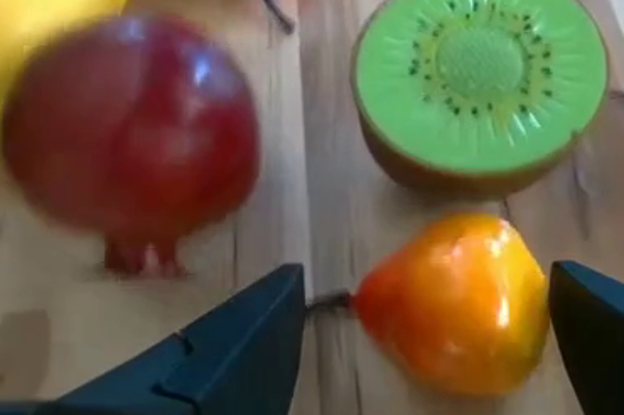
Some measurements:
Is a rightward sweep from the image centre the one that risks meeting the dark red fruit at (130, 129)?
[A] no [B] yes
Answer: [A] no
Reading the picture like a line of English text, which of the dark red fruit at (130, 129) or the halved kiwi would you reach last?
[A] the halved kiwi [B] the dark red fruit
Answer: [A] the halved kiwi
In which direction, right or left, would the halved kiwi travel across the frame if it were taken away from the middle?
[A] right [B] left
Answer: [A] right
